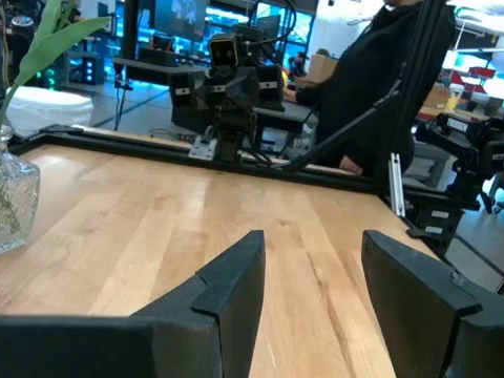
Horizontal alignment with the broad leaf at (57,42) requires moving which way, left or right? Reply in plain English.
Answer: It's left for the broad leaf at (57,42).
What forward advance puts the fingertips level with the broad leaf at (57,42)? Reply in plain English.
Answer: 25.0cm in the pointing direction.
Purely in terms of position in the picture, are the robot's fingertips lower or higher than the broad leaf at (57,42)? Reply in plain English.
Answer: In the picture, the robot's fingertips appear lower than the broad leaf at (57,42).
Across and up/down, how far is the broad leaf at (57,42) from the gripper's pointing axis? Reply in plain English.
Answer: It's 22.5cm to the left and 8.0cm up in the gripper's frame.
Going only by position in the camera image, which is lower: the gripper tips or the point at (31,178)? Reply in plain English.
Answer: The gripper tips are lower in the camera image.
